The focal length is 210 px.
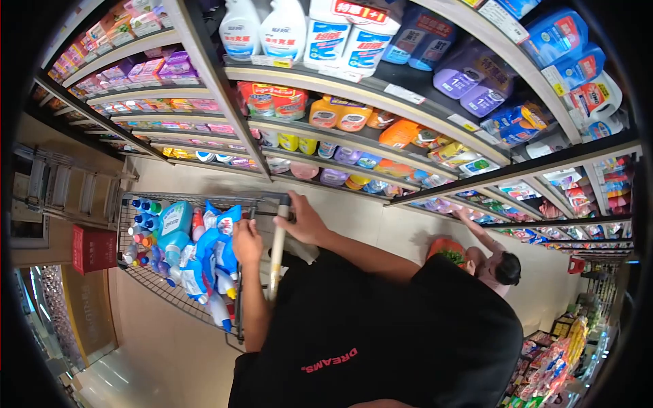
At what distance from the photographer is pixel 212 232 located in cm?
60.2

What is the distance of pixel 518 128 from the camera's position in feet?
1.22

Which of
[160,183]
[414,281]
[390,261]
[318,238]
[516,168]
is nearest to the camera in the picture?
[414,281]

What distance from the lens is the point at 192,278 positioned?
0.55m

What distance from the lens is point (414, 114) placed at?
453mm

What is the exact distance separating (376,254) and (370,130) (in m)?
0.48

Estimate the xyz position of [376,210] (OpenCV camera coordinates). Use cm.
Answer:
(36.1, 1.2, 156.9)

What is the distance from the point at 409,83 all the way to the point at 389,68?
66 mm

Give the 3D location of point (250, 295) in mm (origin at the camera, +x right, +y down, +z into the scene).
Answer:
(-187, 207, 447)

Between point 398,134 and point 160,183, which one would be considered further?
point 160,183

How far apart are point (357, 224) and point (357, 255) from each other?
3.816 ft

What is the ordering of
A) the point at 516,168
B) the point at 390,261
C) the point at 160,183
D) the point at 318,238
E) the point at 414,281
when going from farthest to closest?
1. the point at 160,183
2. the point at 516,168
3. the point at 318,238
4. the point at 390,261
5. the point at 414,281

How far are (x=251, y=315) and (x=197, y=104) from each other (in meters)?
0.72

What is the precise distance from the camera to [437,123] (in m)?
0.47

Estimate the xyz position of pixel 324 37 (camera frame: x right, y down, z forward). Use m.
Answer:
(-0.007, -0.322, 0.296)

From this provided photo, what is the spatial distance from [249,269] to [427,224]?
1690 millimetres

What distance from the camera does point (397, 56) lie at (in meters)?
0.41

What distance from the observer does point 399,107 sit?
43.4 cm

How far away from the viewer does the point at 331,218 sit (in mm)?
1662

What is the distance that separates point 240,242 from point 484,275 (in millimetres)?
1593

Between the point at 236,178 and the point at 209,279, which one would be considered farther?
the point at 236,178

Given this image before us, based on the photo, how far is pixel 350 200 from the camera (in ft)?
5.13

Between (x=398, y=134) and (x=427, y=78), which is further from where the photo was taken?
(x=398, y=134)
